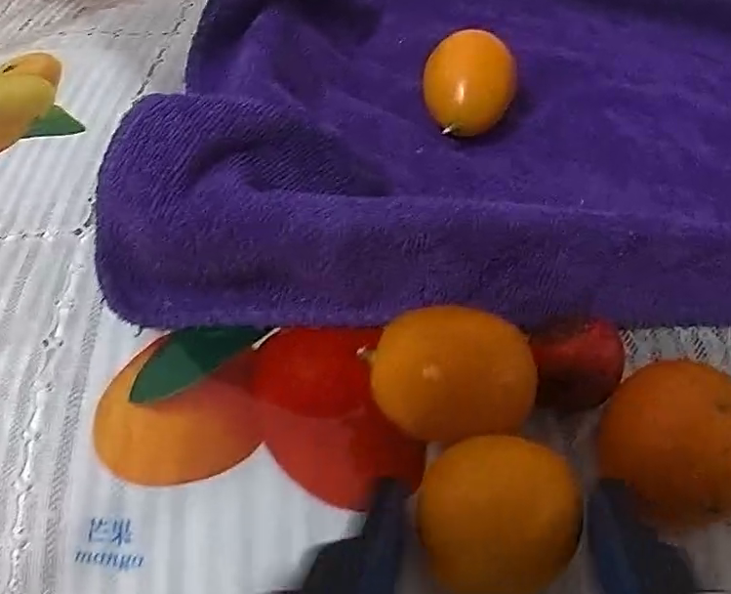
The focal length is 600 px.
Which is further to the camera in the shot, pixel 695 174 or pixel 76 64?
pixel 76 64

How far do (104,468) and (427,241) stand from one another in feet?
0.303

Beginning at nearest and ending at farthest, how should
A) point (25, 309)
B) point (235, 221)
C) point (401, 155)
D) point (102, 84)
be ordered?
1. point (235, 221)
2. point (25, 309)
3. point (401, 155)
4. point (102, 84)

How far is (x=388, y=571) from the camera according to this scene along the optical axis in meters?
0.092

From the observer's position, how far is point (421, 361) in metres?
0.122

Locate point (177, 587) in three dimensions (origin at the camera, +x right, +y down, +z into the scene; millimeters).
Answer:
(-43, 60, 114)

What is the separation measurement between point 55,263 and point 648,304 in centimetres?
17.1

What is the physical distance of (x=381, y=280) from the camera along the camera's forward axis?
0.140 metres

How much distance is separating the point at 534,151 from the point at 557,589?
143 millimetres

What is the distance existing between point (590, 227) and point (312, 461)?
8.4 cm

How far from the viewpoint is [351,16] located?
228 mm

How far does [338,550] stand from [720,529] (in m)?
0.100

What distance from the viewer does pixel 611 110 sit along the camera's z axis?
22.0cm

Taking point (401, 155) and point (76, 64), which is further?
point (76, 64)

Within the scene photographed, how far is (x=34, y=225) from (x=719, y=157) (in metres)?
0.257

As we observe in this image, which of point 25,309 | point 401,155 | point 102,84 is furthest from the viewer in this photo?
point 102,84

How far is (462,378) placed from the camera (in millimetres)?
120

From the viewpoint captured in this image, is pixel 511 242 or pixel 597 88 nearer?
pixel 511 242

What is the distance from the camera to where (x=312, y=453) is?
13.4cm

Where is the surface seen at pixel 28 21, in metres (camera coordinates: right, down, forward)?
(-0.184, -0.143, 0.255)

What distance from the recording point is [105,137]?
199 mm

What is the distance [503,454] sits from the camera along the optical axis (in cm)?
10.8

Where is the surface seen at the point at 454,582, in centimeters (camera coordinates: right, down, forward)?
(1.5, 5.4, 10.3)
